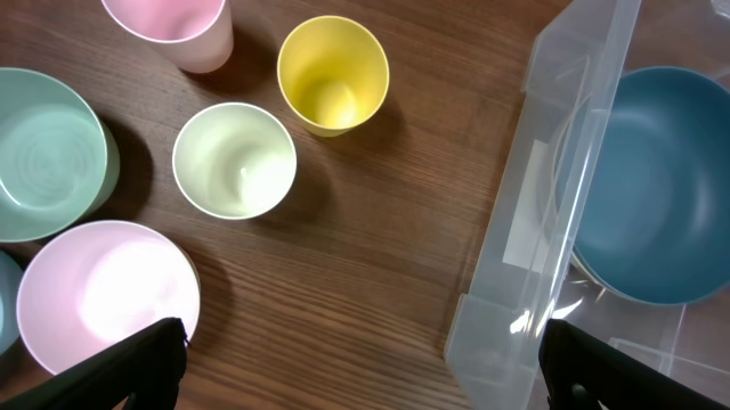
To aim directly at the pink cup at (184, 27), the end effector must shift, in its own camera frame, up.
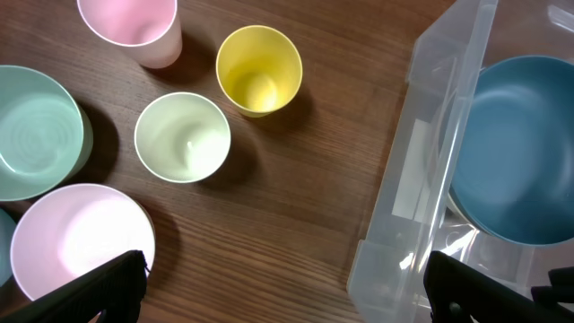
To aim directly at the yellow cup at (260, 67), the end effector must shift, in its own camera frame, up.
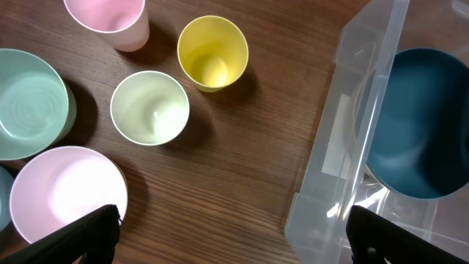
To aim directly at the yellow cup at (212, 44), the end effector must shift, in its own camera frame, up.
